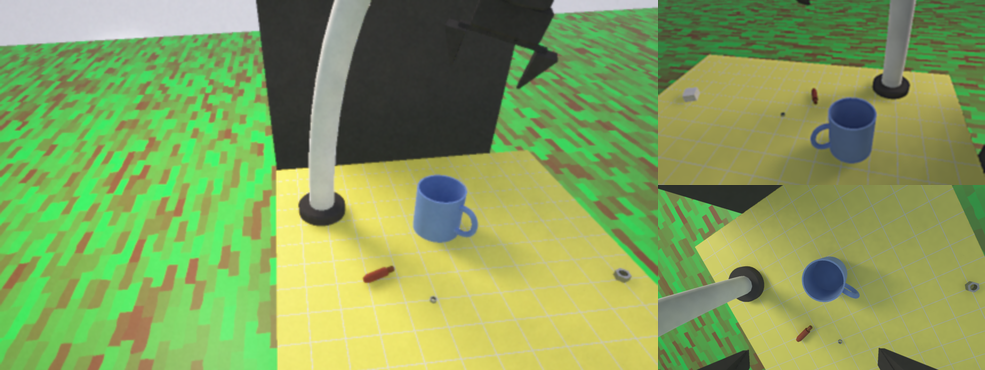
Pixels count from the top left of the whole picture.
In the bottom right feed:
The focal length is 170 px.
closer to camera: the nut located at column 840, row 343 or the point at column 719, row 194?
the nut located at column 840, row 343
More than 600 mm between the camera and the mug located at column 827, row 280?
nope
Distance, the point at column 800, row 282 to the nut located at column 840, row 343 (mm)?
approx. 177 mm
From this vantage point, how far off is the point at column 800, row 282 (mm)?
approx. 426 mm
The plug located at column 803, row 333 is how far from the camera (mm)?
approx. 431 mm
